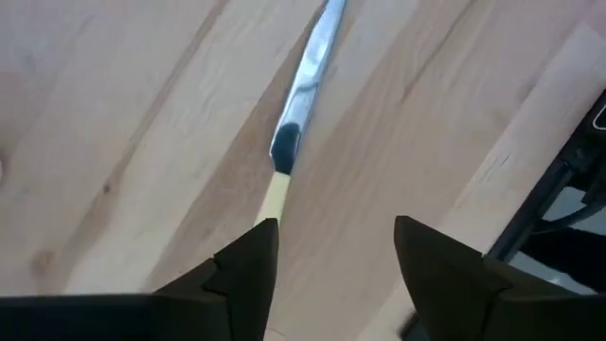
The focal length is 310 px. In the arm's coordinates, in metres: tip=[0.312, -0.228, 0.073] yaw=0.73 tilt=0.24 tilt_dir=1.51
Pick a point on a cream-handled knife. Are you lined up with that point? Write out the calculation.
Cream-handled knife: at (288, 162)
Going straight down, the gripper lands at: (300, 182)
Gap right in the image ≈ -0.008 m
Gap up in the image ≈ 0.012 m
Image right, in the arm's axes = (cos(yaw), sin(yaw)) = (cos(0.73), sin(0.73)) = (0.745, 0.667)
Image up, in the arm's axes = (-sin(yaw), cos(yaw)) = (-0.667, 0.745)
Move = gap right × image right + gap up × image up = -0.008 × (0.745, 0.667) + 0.012 × (-0.667, 0.745) = (-0.014, 0.004) m
Goal = tip + move = (0.312, -0.228) + (-0.014, 0.004) = (0.298, -0.224) m
Length of the move = √((-0.014)² + 0.004²) = 0.015 m
Lined up (within 0.02 m)? 0.015 < 0.02, so yes
